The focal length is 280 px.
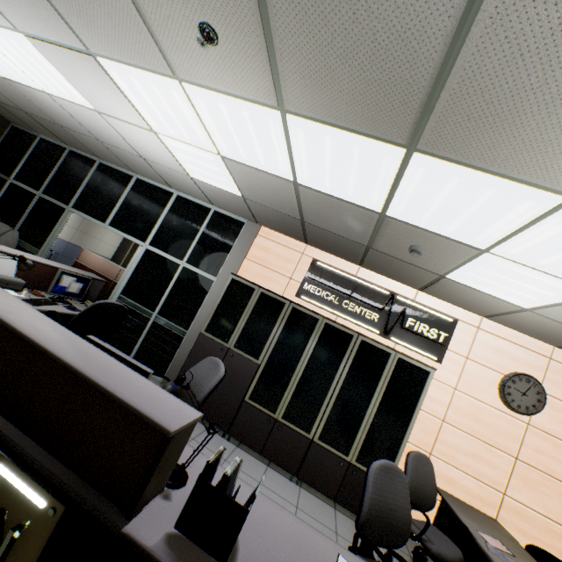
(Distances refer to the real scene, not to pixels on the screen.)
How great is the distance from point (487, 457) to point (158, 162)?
6645mm

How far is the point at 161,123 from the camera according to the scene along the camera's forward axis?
3.28m

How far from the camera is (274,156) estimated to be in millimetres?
2818

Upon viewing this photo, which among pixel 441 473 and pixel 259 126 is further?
pixel 441 473

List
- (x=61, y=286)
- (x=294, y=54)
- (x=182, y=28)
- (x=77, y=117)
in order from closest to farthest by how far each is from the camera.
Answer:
(x=294, y=54), (x=182, y=28), (x=61, y=286), (x=77, y=117)

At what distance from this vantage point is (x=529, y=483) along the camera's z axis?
3822 millimetres

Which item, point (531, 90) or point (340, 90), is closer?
point (531, 90)

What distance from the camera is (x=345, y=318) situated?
15.1ft

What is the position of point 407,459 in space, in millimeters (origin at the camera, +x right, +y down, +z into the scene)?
(1462, 2059, 3238)

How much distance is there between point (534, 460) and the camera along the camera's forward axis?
12.7 feet

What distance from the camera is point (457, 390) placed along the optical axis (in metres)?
4.19

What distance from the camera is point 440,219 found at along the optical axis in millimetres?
2510

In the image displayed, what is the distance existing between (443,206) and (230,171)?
99.4 inches

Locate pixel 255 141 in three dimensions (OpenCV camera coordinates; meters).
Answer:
(-0.25, -1.35, 2.73)

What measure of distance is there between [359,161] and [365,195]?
1.57 feet

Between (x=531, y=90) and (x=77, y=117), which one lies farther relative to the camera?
(x=77, y=117)

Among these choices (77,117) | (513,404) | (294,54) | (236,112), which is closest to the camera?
(294,54)

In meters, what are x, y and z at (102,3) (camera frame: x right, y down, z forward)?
(-1.27, -1.97, 2.00)

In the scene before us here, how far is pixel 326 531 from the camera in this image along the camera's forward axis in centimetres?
313

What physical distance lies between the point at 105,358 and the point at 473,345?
4.80 m

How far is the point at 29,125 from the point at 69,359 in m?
7.73

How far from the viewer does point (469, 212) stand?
88.8 inches

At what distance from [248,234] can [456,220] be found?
3.54 m
